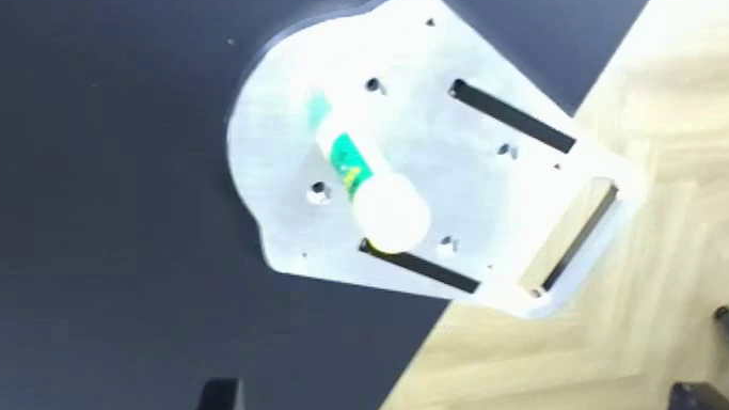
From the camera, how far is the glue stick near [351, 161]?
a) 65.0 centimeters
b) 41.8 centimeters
b) 41.8 centimeters
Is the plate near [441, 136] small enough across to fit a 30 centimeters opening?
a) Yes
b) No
a) Yes
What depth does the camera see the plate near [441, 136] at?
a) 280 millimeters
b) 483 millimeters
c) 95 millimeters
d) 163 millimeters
b) 483 millimeters
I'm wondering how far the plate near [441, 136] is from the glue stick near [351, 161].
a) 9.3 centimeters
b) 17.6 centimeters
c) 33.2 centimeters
a) 9.3 centimeters
